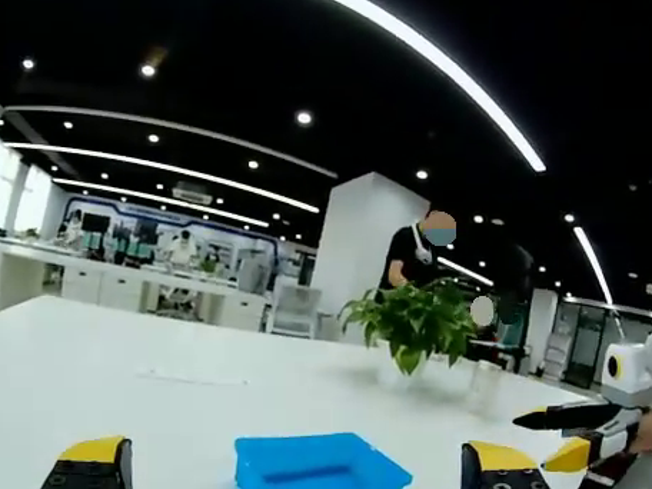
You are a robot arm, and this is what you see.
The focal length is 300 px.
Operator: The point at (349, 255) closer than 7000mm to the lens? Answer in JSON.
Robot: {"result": true}
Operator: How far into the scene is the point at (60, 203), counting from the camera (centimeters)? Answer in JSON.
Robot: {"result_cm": 461.5}
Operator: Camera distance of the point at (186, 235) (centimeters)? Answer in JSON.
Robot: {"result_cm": 510.9}
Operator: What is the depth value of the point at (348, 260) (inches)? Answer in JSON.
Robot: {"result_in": 137.6}
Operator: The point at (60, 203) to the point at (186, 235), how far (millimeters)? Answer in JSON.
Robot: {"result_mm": 3265}
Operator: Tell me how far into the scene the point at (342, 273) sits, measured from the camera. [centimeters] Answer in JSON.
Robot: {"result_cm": 350.6}
